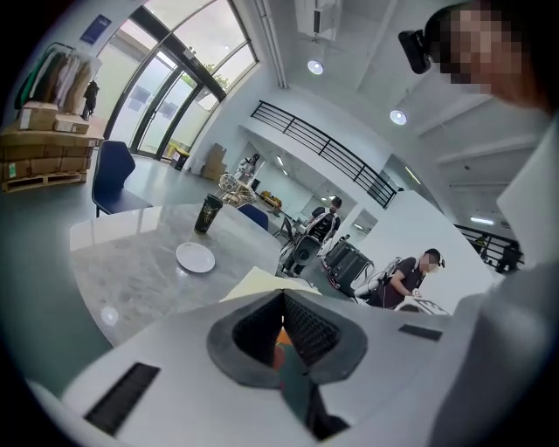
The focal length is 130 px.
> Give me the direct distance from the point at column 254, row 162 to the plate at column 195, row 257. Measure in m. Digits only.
3.00
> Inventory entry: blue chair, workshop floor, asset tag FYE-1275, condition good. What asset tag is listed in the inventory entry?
The listed asset tag is FYE-1275.
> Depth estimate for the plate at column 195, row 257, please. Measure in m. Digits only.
0.44
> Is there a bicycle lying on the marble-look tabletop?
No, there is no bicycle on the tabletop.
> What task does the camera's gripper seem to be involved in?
It seems to be used for handling things at a table, though the exact task isn't clear.
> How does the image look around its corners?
The corners are dark, as in a round wide-angle lens view.
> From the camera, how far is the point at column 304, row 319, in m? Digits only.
0.08
